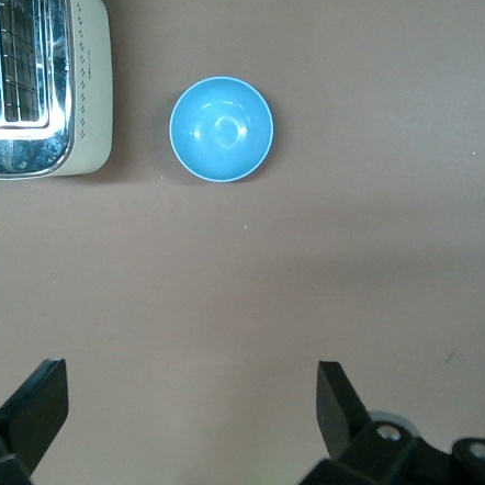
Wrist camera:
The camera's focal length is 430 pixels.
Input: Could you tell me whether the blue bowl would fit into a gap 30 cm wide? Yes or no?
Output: Yes
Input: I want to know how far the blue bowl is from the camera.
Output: 60.0 cm
